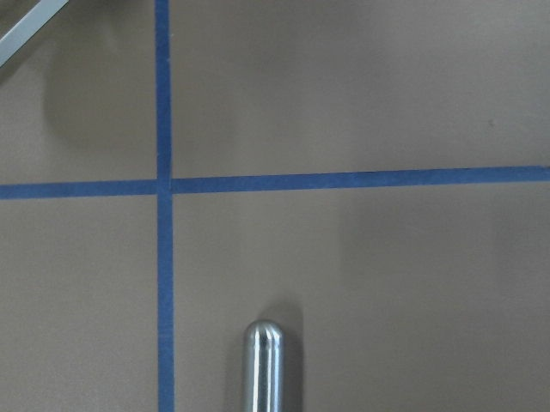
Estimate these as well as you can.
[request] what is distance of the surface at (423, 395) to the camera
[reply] ~23.3 cm.
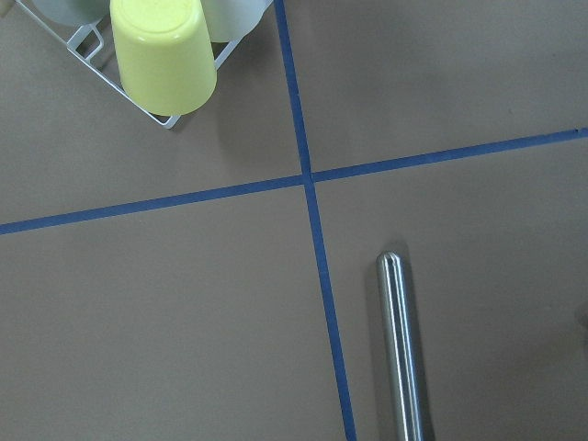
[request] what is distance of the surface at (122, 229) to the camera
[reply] ~42.0 cm.
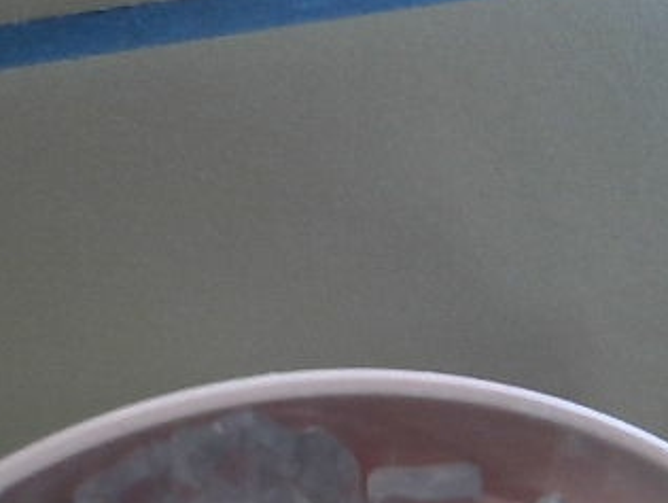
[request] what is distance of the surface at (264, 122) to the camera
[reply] ~23.4 cm.
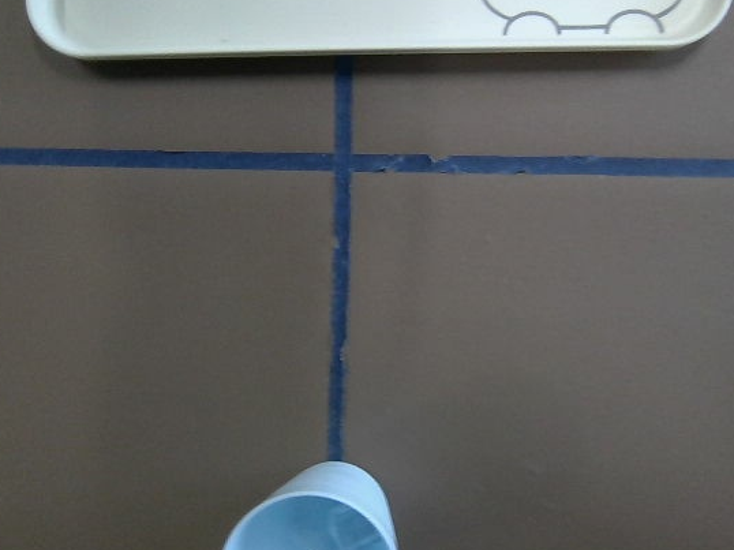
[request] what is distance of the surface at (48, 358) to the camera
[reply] ~36.3 cm.
